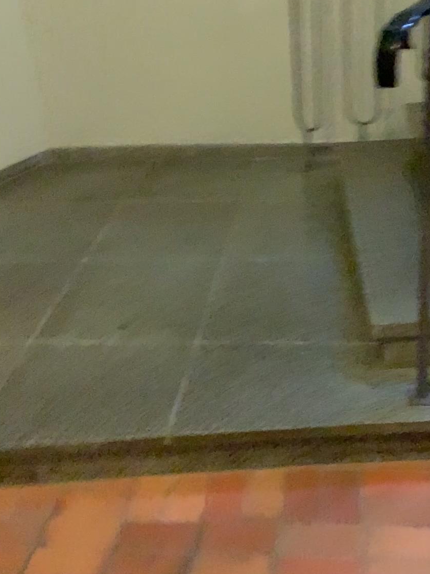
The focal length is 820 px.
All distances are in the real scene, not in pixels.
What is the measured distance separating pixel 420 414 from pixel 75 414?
0.96 m

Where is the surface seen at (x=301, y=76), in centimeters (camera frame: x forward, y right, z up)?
(388, 42, 102)

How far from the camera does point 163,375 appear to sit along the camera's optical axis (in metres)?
2.47

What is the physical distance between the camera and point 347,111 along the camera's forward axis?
393 centimetres

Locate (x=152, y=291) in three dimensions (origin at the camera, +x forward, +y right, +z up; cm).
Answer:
(292, -22, -2)

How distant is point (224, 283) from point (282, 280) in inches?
8.1

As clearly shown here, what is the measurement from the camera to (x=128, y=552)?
208 centimetres

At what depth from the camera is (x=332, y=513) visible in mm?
2116

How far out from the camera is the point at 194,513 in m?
2.18

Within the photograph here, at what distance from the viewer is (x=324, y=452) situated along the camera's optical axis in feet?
7.47

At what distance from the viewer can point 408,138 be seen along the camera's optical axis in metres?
3.83

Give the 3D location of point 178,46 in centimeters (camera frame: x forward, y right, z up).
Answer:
(391, -18, 116)

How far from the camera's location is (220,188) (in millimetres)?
3721

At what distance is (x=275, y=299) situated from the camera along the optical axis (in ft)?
9.18

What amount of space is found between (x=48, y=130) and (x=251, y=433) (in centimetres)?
248
